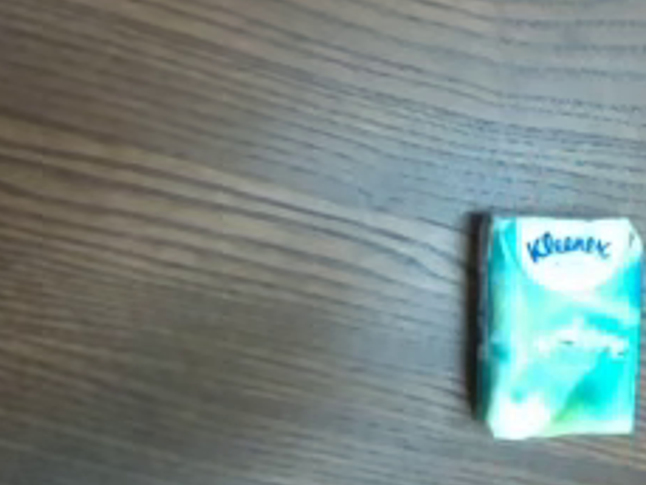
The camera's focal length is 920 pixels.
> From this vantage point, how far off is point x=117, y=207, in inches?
Approx. 12.6 in
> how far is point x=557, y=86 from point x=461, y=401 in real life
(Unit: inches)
Approx. 4.7 in
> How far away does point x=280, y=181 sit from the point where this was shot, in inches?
Approx. 12.6 in
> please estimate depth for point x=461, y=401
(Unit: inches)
Approx. 12.8 in
